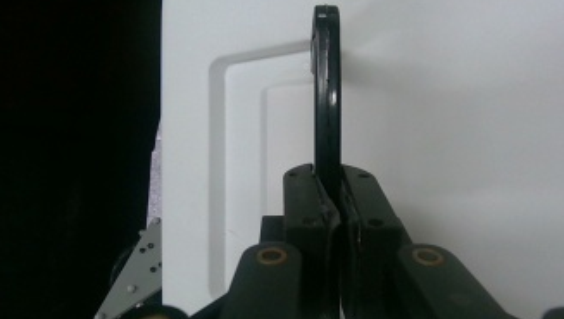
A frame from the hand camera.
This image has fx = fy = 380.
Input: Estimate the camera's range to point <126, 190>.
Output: Point <126, 190> is at a depth of 121.4 centimeters.
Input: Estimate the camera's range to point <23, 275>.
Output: Point <23, 275> is at a depth of 98.4 centimeters.
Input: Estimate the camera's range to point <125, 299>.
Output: Point <125, 299> is at a depth of 28.1 centimeters.
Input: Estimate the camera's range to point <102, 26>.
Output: Point <102, 26> is at a depth of 114.0 centimeters.
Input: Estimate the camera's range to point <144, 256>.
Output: Point <144, 256> is at a depth of 30.6 centimeters.
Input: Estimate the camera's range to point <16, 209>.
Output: Point <16, 209> is at a depth of 97.8 centimeters.
